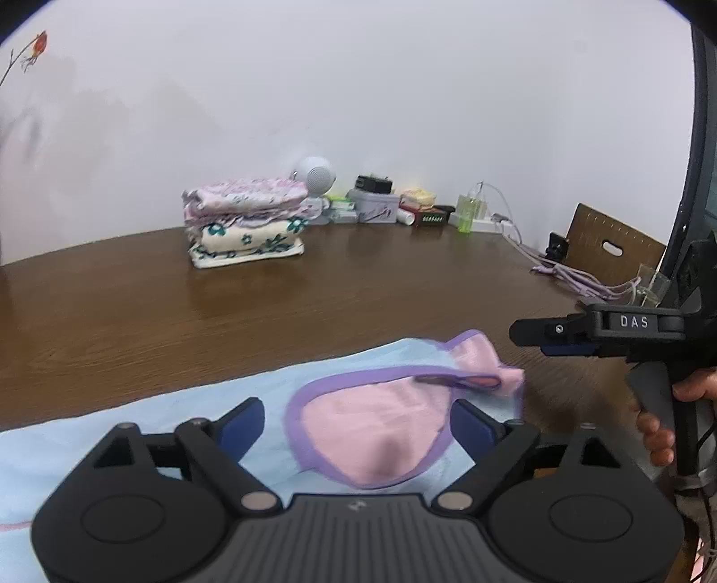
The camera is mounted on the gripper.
Okay, the point at <83, 317> versus the point at <561, 73>: which one's closer to the camera?
Answer:
the point at <83, 317>
Depth to the point at <311, 314>, please. I need it in inches.
Answer:
13 in
What is the distance between the point at <561, 73> and the point at <385, 484>, measured point to point? I need it in inches.
Answer:
62 in
